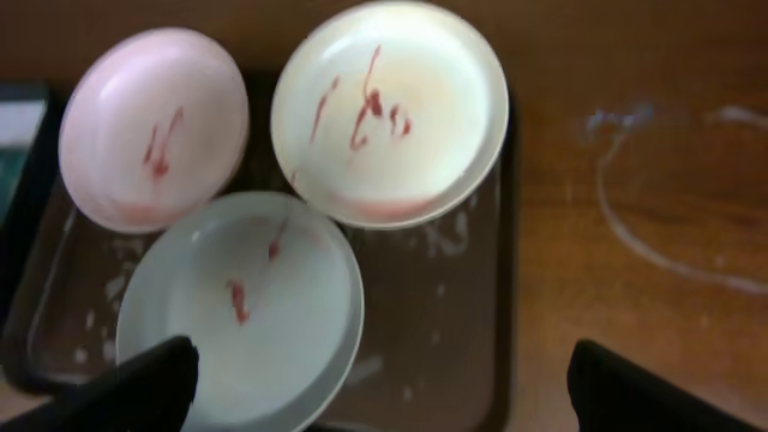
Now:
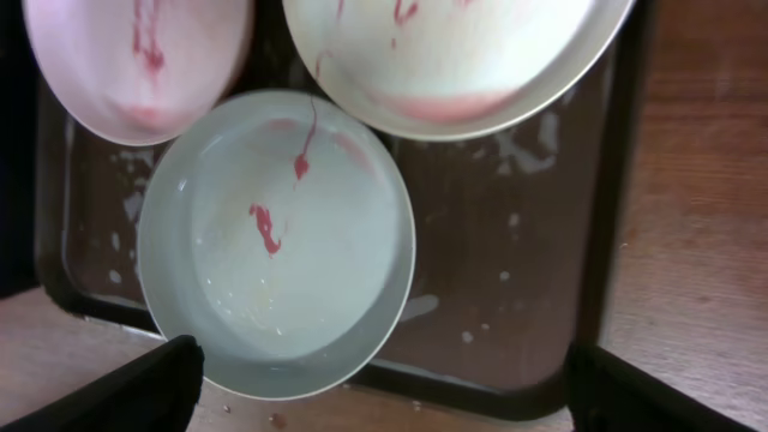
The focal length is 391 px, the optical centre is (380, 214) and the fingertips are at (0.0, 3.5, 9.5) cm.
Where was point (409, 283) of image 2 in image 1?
[357, 345]
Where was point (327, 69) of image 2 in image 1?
[300, 178]
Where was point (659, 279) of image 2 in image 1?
[552, 335]
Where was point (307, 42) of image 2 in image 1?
[287, 160]
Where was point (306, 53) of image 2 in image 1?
[285, 166]
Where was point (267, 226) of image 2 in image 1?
[240, 298]
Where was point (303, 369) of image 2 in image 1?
[255, 430]
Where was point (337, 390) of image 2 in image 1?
out of view
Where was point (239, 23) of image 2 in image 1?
[236, 145]
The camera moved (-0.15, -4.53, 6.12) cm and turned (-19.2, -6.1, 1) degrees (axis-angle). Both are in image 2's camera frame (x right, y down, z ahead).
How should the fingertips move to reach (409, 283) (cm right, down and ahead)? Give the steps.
In image 1: (357, 345)
Lens distortion: small
Corrected for the turn = (357, 345) rotated by (19.2, 6.1, -1) degrees = (400, 209)
Shift in y = 209 - 283 = -74 px
Pixels from centre = 209 - 214 = -5 px
Depth = (focal length * move down - pixels from centre * move ahead) / shift = (391 * (-4.53) - (-5) * 6.12) / (-74) = (-1771.23 - (-30.6)) / (-74) = -1740.63 / (-74) = 23.5 cm
Right of the camera = (x - centre x) * depth / focal length = (409 - 380) * 23.5 / 391 = 1.7 cm
Down from the camera = (y - centre y) * depth / focal length = (283 - 214) * 23.5 / 391 = 4.1 cm
Offset = (right, down, depth) - fingertips = (1.7, 4.1, 23.5) - (0.0, 3.5, 9.5) = (1.7, 0.6, 14.0) cm
Would closing now pinch that exact spot? no
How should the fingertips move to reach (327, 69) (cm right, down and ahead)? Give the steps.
In image 1: (300, 178)
Lens distortion: small
Corrected for the turn = (300, 178) rotated by (19.2, 6.1, -1) degrees = (336, 39)
Shift in y = 39 - 69 = -30 px
Pixels from centre = 39 - 214 = -175 px
Depth = (focal length * move down - pixels from centre * move ahead) / shift = (391 * (-4.53) - (-175) * 6.12) / (-30) = (-1771.23 - (-1071)) / (-30) = -700.23 / (-30) = 23.3 cm
Right of the camera = (x - centre x) * depth / focal length = (327 - 380) * 23.3 / 391 = -3.2 cm
Down from the camera = (y - centre y) * depth / focal length = (69 - 214) * 23.3 / 391 = -8.6 cm
Offset = (right, down, depth) - fingertips = (-3.2, -8.6, 23.3) - (0.0, 3.5, 9.5) = (-3.2, -12.1, 13.8) cm
Would closing now pinch that exact spot? no
